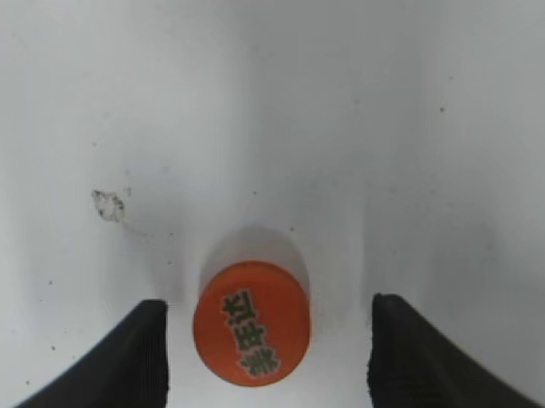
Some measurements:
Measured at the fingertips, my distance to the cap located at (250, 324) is 0.3 in.
